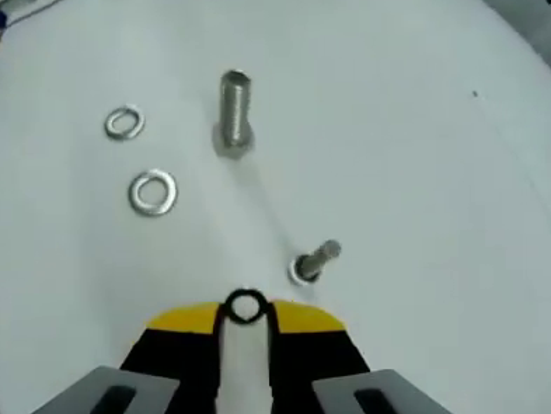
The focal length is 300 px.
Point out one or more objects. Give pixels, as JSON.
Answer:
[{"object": "small washer", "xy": [248, 295]}]

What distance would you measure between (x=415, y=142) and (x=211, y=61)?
0.700ft

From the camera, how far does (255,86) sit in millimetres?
255

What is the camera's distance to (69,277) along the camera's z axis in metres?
0.163

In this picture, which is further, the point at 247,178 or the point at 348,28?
the point at 348,28

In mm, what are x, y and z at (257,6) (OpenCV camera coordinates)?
(-16, -255, 319)

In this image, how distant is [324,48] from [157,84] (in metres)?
0.185

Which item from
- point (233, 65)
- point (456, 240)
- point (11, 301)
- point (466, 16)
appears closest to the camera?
point (11, 301)

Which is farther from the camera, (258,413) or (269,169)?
(269,169)

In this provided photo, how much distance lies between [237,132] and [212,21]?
191 mm

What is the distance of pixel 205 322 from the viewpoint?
0.287 feet

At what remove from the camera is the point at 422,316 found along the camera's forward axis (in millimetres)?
191

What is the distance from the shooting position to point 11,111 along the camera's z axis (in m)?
0.204

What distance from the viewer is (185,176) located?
208 mm

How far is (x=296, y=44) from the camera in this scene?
29.2cm

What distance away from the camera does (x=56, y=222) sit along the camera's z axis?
175 mm

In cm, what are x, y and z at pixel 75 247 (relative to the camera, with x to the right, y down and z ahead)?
(-13.6, 3.2, 17.2)

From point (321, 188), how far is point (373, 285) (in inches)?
3.17
